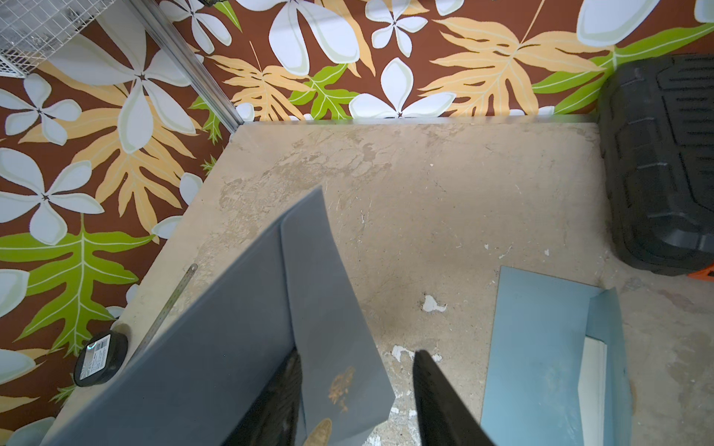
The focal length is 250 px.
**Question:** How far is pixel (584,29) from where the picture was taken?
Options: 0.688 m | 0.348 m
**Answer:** 0.348 m

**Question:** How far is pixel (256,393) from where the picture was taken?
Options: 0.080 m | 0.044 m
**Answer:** 0.080 m

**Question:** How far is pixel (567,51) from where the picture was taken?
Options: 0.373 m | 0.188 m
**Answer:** 0.373 m

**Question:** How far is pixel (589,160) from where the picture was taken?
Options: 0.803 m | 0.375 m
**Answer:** 0.375 m

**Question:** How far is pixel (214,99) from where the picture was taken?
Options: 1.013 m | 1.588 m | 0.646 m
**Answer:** 0.646 m

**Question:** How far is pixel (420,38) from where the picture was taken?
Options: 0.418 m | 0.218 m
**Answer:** 0.418 m

